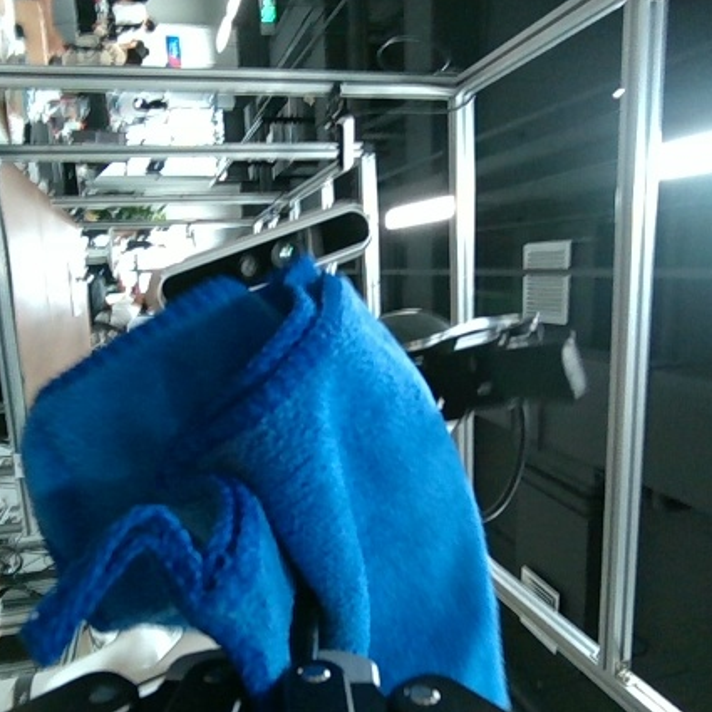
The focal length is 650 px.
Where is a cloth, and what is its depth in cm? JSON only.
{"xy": [277, 459], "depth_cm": 13.2}
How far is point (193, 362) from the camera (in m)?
0.139
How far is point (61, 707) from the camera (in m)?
0.108
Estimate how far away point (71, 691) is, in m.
0.112
